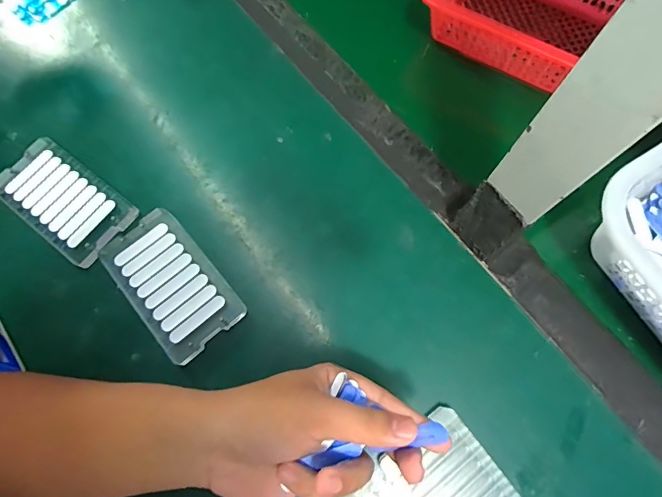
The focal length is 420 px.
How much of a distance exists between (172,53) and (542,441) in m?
0.488

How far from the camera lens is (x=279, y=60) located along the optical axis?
42.6cm

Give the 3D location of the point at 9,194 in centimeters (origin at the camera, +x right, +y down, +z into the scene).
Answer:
(-28.3, -4.8, 37.4)

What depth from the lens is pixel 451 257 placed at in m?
0.356

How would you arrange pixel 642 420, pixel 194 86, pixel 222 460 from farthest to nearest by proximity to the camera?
pixel 194 86
pixel 642 420
pixel 222 460

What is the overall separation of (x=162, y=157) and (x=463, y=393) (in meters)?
0.337

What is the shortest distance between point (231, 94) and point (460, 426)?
36.4 cm

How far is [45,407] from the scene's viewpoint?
0.275m

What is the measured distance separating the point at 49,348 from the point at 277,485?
0.227 metres

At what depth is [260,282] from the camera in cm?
36.3

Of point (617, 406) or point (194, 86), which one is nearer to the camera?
point (617, 406)

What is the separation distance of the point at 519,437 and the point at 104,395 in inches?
11.85

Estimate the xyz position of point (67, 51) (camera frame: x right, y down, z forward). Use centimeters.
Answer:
(-27.7, -20.8, 44.3)

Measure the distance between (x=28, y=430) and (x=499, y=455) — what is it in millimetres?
323

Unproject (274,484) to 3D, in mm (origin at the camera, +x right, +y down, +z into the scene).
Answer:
(-34, 142, 258)

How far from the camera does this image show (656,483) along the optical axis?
31.0cm

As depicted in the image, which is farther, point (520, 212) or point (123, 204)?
point (123, 204)

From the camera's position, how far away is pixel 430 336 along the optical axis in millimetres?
347

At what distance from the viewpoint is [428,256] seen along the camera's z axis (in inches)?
14.11

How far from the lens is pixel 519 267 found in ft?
1.161

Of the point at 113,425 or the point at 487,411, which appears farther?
the point at 487,411

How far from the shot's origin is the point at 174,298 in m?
0.346

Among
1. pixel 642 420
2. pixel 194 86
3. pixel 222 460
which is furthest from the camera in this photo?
pixel 194 86
